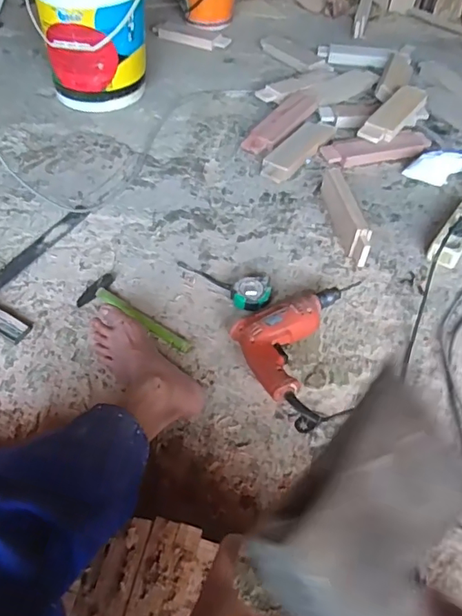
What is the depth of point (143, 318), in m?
0.923
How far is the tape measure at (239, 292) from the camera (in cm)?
97.1
